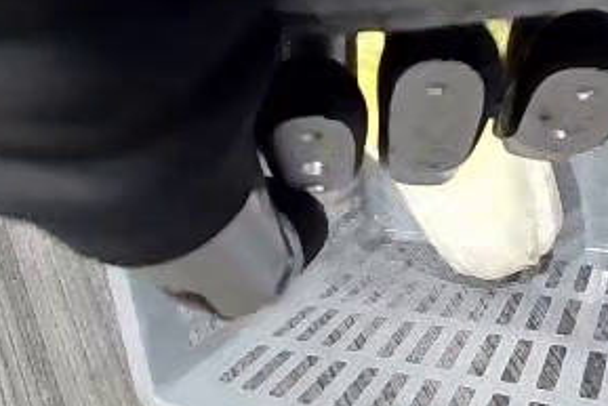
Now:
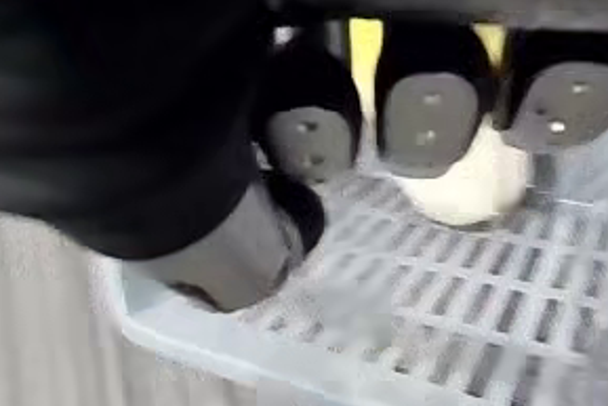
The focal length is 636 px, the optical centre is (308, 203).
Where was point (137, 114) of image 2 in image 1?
on the gripper
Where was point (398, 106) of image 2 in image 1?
on the gripper
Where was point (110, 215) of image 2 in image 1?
on the gripper
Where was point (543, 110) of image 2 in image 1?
on the gripper
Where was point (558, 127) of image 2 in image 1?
on the gripper
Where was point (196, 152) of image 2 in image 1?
on the gripper
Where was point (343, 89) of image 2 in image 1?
on the gripper
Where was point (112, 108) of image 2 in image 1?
on the gripper
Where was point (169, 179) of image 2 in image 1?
on the gripper
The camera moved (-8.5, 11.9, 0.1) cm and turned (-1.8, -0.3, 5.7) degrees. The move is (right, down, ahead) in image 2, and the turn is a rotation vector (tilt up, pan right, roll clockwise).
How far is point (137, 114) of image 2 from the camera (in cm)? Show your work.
Same point in image 1: it moves with the camera, so can't triangulate
Depth by eye ≈ 6.1 cm
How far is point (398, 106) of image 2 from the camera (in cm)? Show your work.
Same point in image 1: it moves with the camera, so can't triangulate
Depth by eye ≈ 9.0 cm
